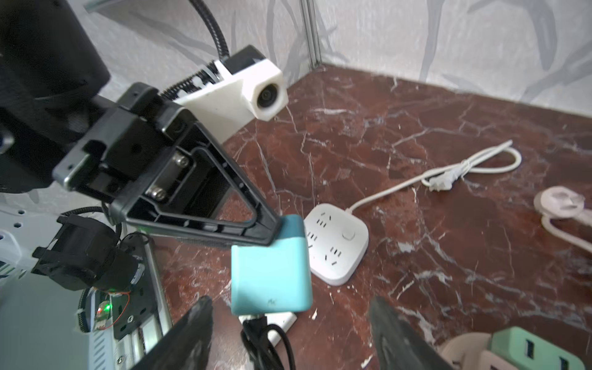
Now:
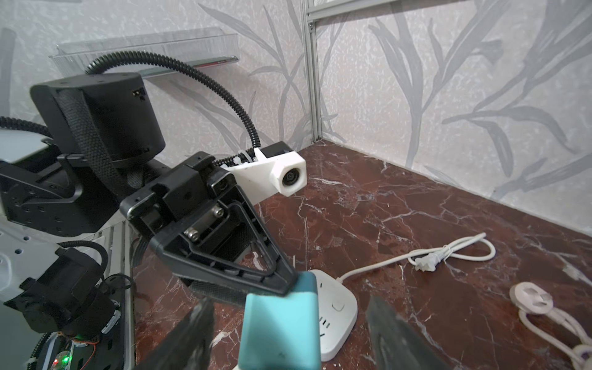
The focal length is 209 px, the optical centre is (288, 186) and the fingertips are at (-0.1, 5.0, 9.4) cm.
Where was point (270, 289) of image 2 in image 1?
[253, 241]
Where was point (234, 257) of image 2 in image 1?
[211, 211]
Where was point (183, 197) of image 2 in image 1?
[130, 152]
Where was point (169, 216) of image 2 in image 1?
[123, 176]
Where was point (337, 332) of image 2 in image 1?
[348, 259]
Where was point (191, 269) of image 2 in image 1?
[166, 232]
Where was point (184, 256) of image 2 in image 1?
[153, 219]
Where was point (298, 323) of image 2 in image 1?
[287, 269]
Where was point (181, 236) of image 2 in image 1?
[143, 197]
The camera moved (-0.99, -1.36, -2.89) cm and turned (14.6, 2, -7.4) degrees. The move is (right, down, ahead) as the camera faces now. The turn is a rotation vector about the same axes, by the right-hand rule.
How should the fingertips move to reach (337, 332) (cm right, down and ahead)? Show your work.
In image 1: (348, 259)
Lens distortion: small
Corrected for the turn = (348, 259) rotated by (-14.6, -2, 7.4) degrees = (333, 333)
Disparity in x = 333 - 337 = -4 px, too small to triangulate
Depth ≈ 28.1 cm
Right of the camera ≈ 6.6 cm
Down from the camera ≈ 18.4 cm
From the fingertips = (right, down, depth) - fingertips = (6.6, 18.4, 28.1) - (-0.1, 5.0, 9.4) = (6.7, 13.4, 18.7) cm
Between the fingers? no
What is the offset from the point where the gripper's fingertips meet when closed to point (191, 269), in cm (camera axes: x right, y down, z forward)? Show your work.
In image 1: (166, 232)
Lens distortion: small
Corrected for the turn = (166, 232) rotated by (-14.6, -2, 7.4) degrees = (136, 275)
Disparity in x = 136 - 191 = -55 px
Pixels from centre = 136 - 288 = -152 px
Depth = (focal length * move right - pixels from centre * move ahead) / disparity = (209 * (-0.99) - (-152) * (-2.89)) / (-55) = (-206.91 - 439.28) / (-55) = -646.19 / (-55) = 11.7 cm
Right of the camera ≈ -5.4 cm
Down from the camera ≈ 4.4 cm
From the fingertips = (right, down, depth) - fingertips = (-5.4, 4.4, 11.7) - (-0.1, 5.0, 9.4) = (-5.3, -0.6, 2.3) cm
Between the fingers? no
